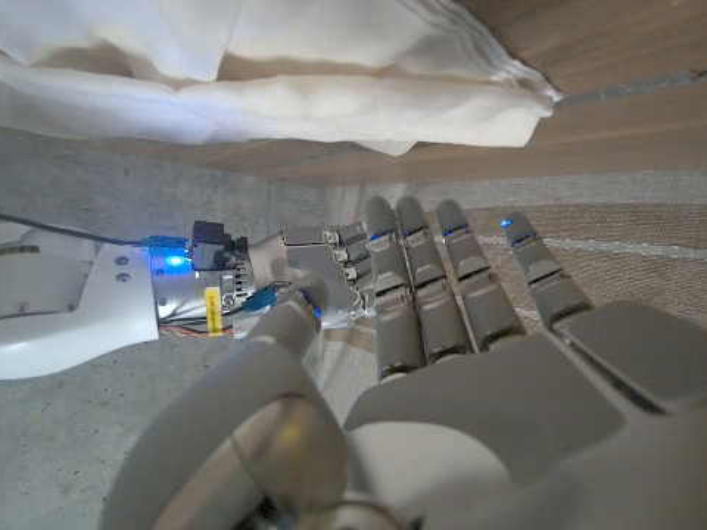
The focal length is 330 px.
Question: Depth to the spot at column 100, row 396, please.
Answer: It's about 30.2 inches away.

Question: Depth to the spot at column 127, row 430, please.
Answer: It's about 31.5 inches away.

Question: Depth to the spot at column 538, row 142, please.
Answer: It's about 12.9 inches away.

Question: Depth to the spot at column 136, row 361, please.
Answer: It's about 31.4 inches away.

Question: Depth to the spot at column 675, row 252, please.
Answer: It's about 14.0 inches away.

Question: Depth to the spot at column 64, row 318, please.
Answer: It's about 9.2 inches away.

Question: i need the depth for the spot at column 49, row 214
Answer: The spot at column 49, row 214 sits about 27.6 inches away.

